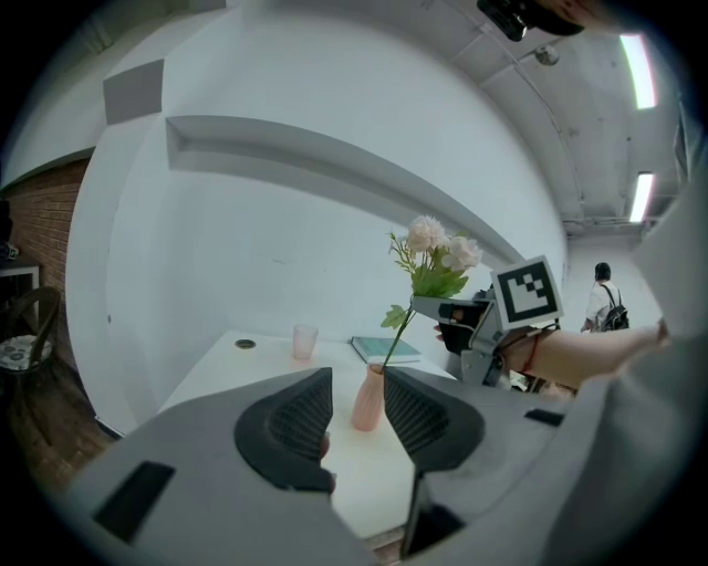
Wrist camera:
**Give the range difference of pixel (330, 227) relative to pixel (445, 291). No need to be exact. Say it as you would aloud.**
Forty centimetres

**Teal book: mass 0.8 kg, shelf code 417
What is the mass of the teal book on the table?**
0.8 kg

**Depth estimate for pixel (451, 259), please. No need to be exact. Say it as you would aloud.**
Twenty-two centimetres

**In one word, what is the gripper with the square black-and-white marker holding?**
Flowers

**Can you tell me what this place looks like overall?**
It is an indoor room with white walls and a white table, on which there is a pink vase, a frosted cup and a teal book. A brick wall and a chair are off to the left, and a person wearing a backpack stands in the background on the right.

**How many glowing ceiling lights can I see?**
Two lights

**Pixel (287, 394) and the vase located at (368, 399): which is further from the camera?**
The vase located at (368, 399)

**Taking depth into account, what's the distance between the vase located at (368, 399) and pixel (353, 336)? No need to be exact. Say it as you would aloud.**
Forty-four centimetres

